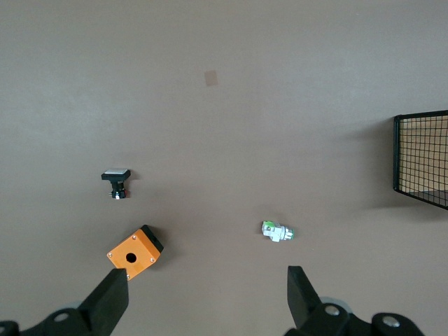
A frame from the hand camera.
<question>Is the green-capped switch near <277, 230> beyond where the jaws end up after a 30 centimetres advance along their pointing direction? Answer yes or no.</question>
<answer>Yes.</answer>
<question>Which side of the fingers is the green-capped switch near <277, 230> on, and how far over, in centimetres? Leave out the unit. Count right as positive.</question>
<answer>11.4</answer>
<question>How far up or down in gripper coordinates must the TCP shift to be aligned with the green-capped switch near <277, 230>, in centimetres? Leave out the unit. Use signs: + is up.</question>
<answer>-9.3</answer>
